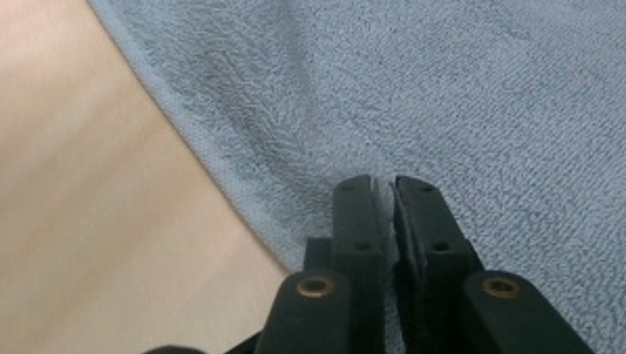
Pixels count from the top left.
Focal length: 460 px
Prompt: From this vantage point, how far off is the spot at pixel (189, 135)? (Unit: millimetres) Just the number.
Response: 130

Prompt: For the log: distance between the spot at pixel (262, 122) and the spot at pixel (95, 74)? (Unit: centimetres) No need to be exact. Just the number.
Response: 6

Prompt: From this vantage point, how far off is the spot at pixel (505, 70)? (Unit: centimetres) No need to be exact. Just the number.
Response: 17

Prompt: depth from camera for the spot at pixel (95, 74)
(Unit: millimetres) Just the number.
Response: 147

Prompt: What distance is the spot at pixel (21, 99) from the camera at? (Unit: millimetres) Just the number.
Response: 148

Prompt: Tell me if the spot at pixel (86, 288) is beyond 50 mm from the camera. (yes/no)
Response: yes

